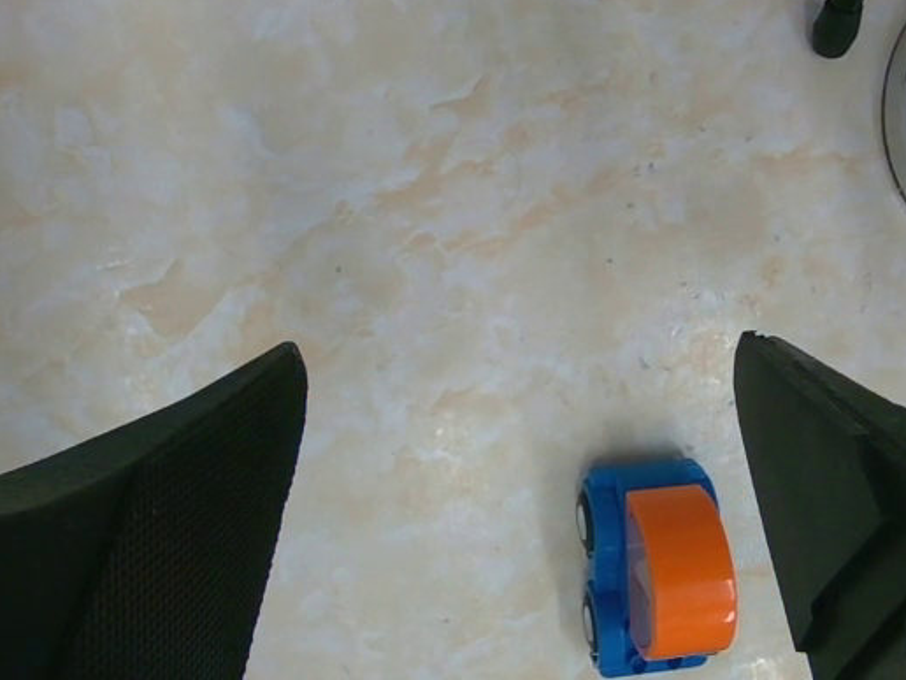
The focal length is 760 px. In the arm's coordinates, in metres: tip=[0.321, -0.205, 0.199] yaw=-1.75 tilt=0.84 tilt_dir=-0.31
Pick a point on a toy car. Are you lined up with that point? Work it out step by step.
Toy car: pixel (659, 578)
Going straight down, the gripper lands at: (471, 285)
Offset right in the image: about 0.064 m
Offset up in the image: about -0.103 m
Image right, in the arm's axes = (cos(yaw), sin(yaw)) = (cos(-1.75), sin(-1.75)) = (-0.178, -0.984)
Image up, in the arm's axes = (-sin(yaw), cos(yaw)) = (0.984, -0.178)
Move = offset right * image right + offset up * image up = 0.064 * (-0.178, -0.984) + (-0.103) * (0.984, -0.178) = (-0.113, -0.045) m
Target = tip + move = (0.321, -0.205) + (-0.113, -0.045) = (0.208, -0.250) m
Length of the move = sqrt((-0.113)^2 + (-0.045)^2) = 0.122 m
Lined up (within 0.02 m)? 0.122 >= 0.02, so no
